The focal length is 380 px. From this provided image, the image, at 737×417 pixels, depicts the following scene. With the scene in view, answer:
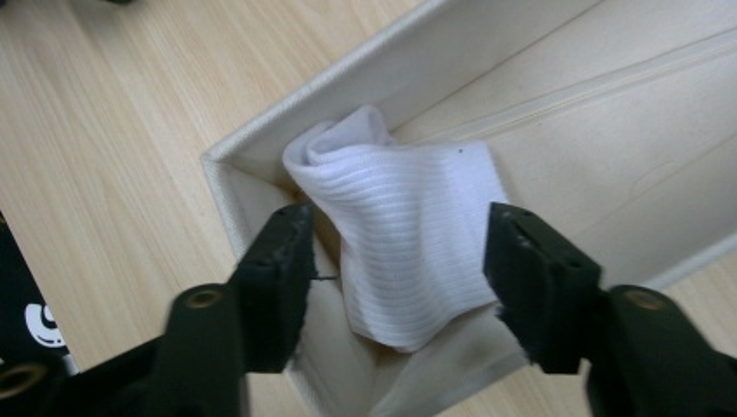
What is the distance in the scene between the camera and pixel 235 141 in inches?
4.39

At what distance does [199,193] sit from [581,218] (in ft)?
0.69

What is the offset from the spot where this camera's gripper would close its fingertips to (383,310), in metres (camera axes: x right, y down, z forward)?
(-0.003, 0.035, 0.042)

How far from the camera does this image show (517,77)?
201 millimetres

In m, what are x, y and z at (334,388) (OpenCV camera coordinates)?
(-0.010, 0.055, 0.115)

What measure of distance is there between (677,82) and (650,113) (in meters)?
0.02

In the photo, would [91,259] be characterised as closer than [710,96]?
No

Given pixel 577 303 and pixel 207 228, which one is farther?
pixel 207 228

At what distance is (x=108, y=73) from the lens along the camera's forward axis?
9.05 inches

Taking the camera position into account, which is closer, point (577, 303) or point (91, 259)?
point (577, 303)

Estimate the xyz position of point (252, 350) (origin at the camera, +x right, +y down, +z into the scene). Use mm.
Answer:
(-23, 28, 75)

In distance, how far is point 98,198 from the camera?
226 millimetres

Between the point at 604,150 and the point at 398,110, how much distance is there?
111mm

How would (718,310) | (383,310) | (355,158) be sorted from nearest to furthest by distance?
(355,158) → (383,310) → (718,310)

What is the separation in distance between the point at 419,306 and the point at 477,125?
0.337ft

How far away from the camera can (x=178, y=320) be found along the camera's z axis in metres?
0.06

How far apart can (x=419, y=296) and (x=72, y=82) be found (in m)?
0.25

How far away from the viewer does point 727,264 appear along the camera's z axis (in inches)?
7.46

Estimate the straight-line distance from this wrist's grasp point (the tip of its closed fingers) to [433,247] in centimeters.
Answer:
5.6

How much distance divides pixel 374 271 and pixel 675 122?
17.6 cm

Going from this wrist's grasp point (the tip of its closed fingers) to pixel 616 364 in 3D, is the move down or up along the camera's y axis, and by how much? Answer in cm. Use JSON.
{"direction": "down", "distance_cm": 1.7}

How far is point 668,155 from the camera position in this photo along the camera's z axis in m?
0.19

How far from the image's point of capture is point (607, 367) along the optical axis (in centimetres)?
6.2

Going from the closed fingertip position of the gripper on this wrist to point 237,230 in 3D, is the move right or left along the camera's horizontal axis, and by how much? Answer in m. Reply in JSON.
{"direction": "left", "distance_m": 0.046}

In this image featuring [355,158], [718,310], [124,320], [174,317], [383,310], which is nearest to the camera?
[174,317]

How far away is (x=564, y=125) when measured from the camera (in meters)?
0.20

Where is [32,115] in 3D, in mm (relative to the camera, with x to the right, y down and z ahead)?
(-209, -58, 234)
